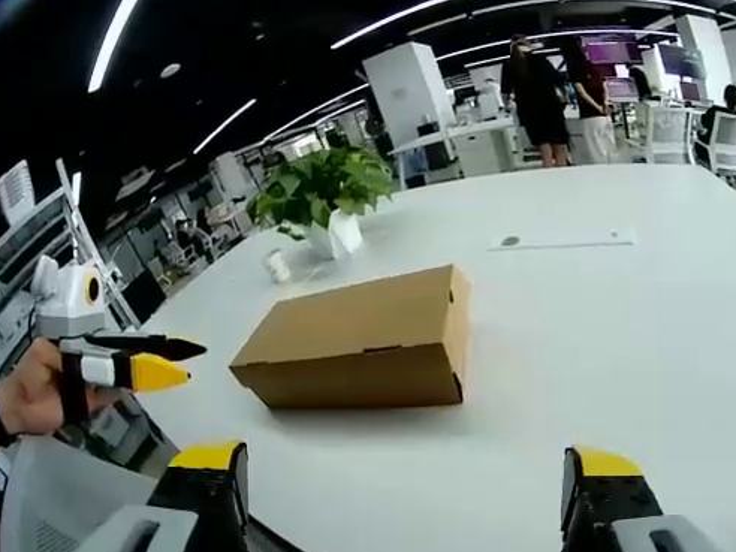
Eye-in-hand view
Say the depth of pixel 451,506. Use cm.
About 21.5 centimetres
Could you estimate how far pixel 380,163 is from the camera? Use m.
About 0.822 metres
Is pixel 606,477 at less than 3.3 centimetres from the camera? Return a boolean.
False
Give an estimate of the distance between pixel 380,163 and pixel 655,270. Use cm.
About 69.5 centimetres
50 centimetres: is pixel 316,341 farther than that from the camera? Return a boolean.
False
